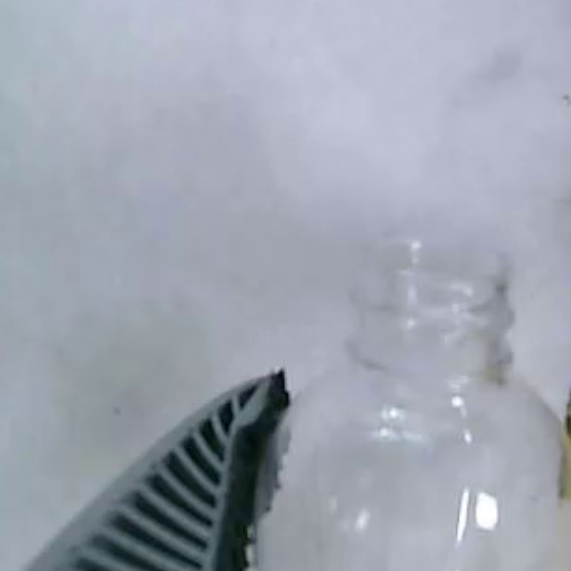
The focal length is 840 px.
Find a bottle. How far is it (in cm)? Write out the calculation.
Position in the image: (417, 529)
Edges: (278, 478), (564, 478)
Span in the image = 564 - 278 = 286 px
True span ~ 3.9 cm
Depth = focal length * true span / span in the image = 840 * 3.9 / 286 = 11.5 cm
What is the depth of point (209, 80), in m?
0.156
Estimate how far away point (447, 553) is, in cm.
11.0
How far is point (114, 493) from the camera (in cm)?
10.0
